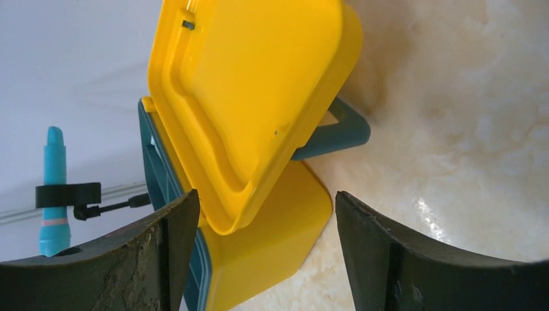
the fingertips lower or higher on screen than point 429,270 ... higher
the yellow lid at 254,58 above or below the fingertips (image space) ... above
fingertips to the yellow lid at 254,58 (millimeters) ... 103
